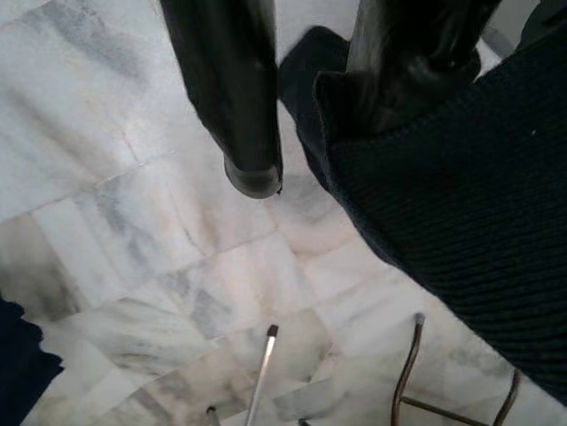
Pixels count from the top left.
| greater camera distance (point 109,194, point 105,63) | point 109,194 |
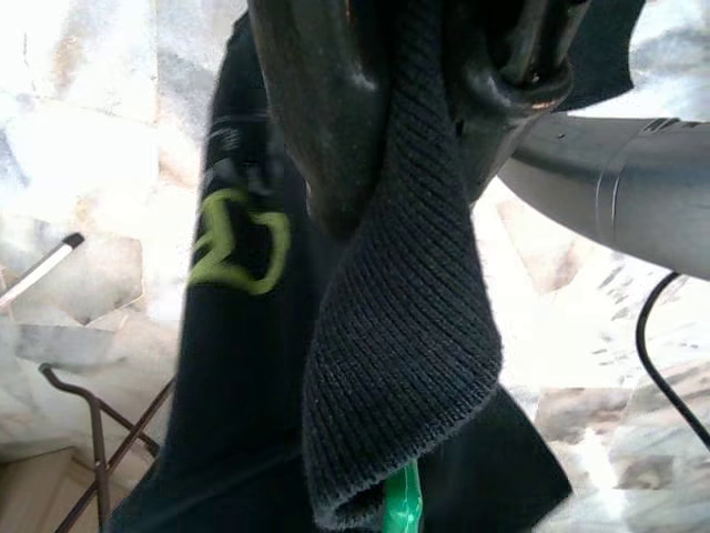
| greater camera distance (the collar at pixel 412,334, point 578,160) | point 578,160 |
